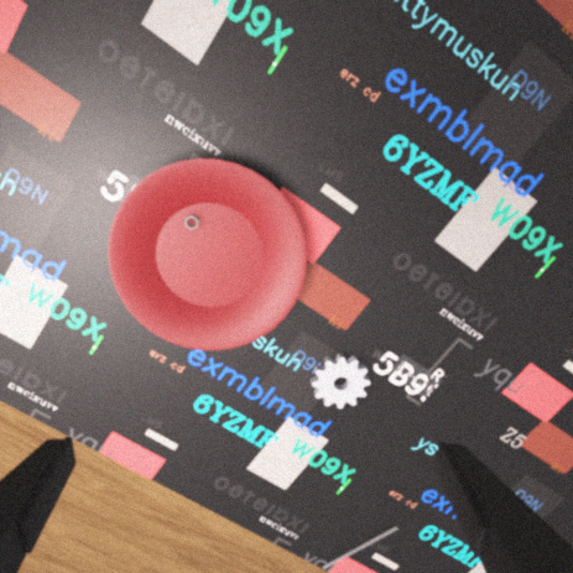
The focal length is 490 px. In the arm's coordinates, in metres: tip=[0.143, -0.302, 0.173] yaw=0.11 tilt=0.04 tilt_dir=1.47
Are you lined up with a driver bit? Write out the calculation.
Driver bit: at (360, 547)
Spot straight below the gripper: (256, 218)
Offset right in the image ≈ 0.104 m
Offset up in the image ≈ -0.316 m
Image right, in the arm's axes = (cos(yaw), sin(yaw)) = (cos(0.11), sin(0.11)) = (0.994, 0.110)
Image up, in the arm's axes = (-sin(yaw), cos(yaw)) = (-0.110, 0.994)
Move = offset right × image right + offset up × image up = 0.104 × (0.994, 0.110) + (-0.316) × (-0.110, 0.994) = (0.138, -0.303) m
Target = tip + move = (0.143, -0.302) + (0.138, -0.303) = (0.281, -0.605) m
Length of the move = √(0.138² + (-0.303)²) = 0.333 m
Lined up (within 0.02 m)? 0.333 ≥ 0.02, so no
